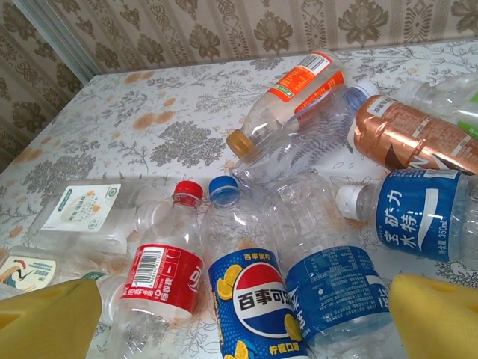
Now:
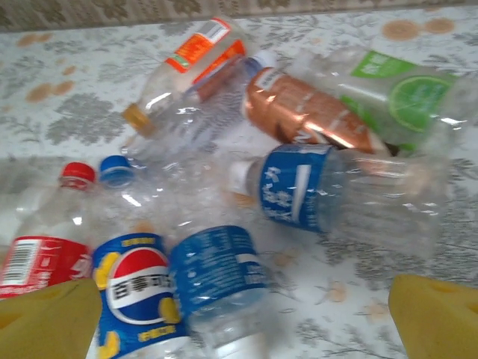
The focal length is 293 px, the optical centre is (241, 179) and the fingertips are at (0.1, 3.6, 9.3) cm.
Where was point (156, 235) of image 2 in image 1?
[270, 252]
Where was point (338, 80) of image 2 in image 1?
[453, 107]
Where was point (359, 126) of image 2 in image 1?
out of view
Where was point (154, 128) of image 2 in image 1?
[258, 153]
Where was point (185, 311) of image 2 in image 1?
[310, 329]
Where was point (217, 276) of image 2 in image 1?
[348, 295]
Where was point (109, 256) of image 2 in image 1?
[232, 268]
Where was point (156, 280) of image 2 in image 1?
[276, 295]
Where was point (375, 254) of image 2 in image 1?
out of view
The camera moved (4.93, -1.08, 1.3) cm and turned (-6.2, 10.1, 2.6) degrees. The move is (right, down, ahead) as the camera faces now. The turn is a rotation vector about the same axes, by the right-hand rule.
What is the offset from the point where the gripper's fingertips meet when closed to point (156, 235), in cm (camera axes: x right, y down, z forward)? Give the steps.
Match in image 1: (270, 252)
Lens distortion: small
Corrected for the turn = (270, 252) rotated by (6.2, -10.1, -2.6) degrees = (221, 219)
Shift in x = 221 - 156 = 65 px
Pixels from centre = 221 - 241 = -20 px
Depth = (focal length * move right - pixels from centre * move ahead) / shift = (293 * 4.93 - (-20) * 1.3) / 65 = (1444.49 - (-26)) / 65 = 1470.49 / 65 = 22.6 cm
Right of the camera = (x - centre x) * depth / focal length = (156 - 241) * 22.6 / 293 = -6.6 cm
Down from the camera = (y - centre y) * depth / focal length = (235 - 179) * 22.6 / 293 = 4.3 cm
From the fingertips = (right, down, depth) - fingertips = (-6.6, 4.3, 22.6) - (0.1, 3.6, 9.3) = (-6.7, 0.7, 13.3) cm
Would the fingertips close on that exact spot? no
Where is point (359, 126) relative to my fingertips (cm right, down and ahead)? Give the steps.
Match in image 1: out of view, so can't triangulate
Depth by eye: about 23.2 cm
Right of the camera: about 9.5 cm
Down from the camera: about -4.2 cm
From the fingertips = (right, down, depth) - fingertips = (9.5, -4.2, 23.2) - (0.1, 3.6, 9.3) = (9.4, -7.8, 13.9) cm
Would the fingertips close on that exact spot? no
